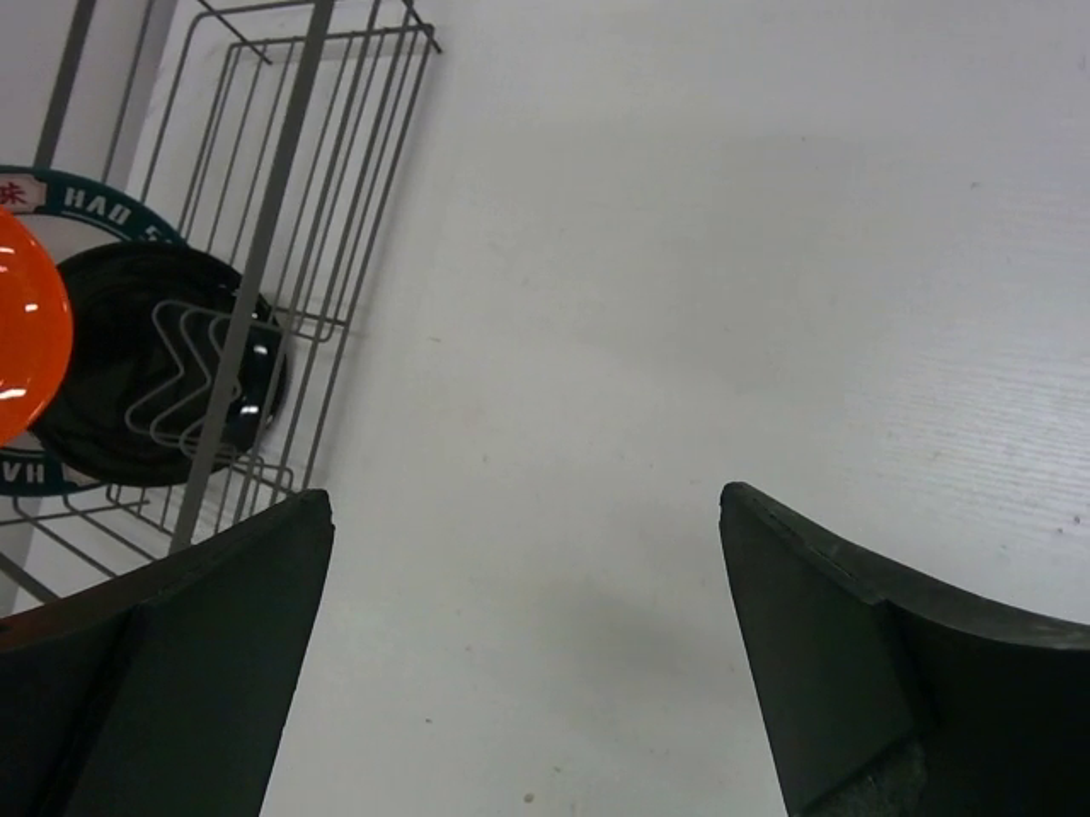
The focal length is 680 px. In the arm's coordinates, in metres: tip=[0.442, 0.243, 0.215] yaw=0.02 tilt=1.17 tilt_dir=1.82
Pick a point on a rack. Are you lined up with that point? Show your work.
Rack: at (324, 145)
Spot straight below the gripper: (730, 535)
Offset right in the image ≈ -0.258 m
Offset up in the image ≈ 0.277 m
Image right, in the arm's axes = (cos(yaw), sin(yaw)) = (cos(0.02), sin(0.02)) = (1.000, 0.020)
Image up, in the arm's axes = (-sin(yaw), cos(yaw)) = (-0.020, 1.000)
Move = offset right · image right + offset up · image up = -0.258 · (1.000, 0.020) + 0.277 · (-0.020, 1.000) = (-0.264, 0.272) m
Goal = tip + move = (0.442, 0.243) + (-0.264, 0.272) = (0.178, 0.515) m
Distance to move = √((-0.264)² + 0.272²) = 0.379 m
Lined up (within 0.02 m)? 0.379 ≥ 0.02, so no
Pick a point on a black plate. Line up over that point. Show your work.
Black plate: at (138, 373)
Spot straight below the gripper: (730, 535)
Offset right in the image ≈ -0.314 m
Offset up in the image ≈ 0.100 m
Image right, in the arm's axes = (cos(yaw), sin(yaw)) = (cos(0.02), sin(0.02)) = (1.000, 0.020)
Image up, in the arm's axes = (-sin(yaw), cos(yaw)) = (-0.020, 1.000)
Move = offset right · image right + offset up · image up = -0.314 · (1.000, 0.020) + 0.100 · (-0.020, 1.000) = (-0.316, 0.094) m
Goal = tip + move = (0.442, 0.243) + (-0.316, 0.094) = (0.126, 0.337) m
Distance to move = √((-0.316)² + 0.094²) = 0.330 m
Lined up before moving (within 0.02 m)? 0.330 ≥ 0.02, so no
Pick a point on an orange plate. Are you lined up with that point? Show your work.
Orange plate: at (36, 315)
Spot straight below the gripper: (730, 535)
Offset right in the image ≈ -0.303 m
Offset up in the image ≈ 0.113 m
Image right, in the arm's axes = (cos(yaw), sin(yaw)) = (cos(0.02), sin(0.02)) = (1.000, 0.020)
Image up, in the arm's axes = (-sin(yaw), cos(yaw)) = (-0.020, 1.000)
Move = offset right · image right + offset up · image up = -0.303 · (1.000, 0.020) + 0.113 · (-0.020, 1.000) = (-0.305, 0.107) m
Goal = tip + move = (0.442, 0.243) + (-0.305, 0.107) = (0.137, 0.350) m
Distance to move = √((-0.305)² + 0.107²) = 0.323 m
Lined up (within 0.02 m)? 0.323 ≥ 0.02, so no
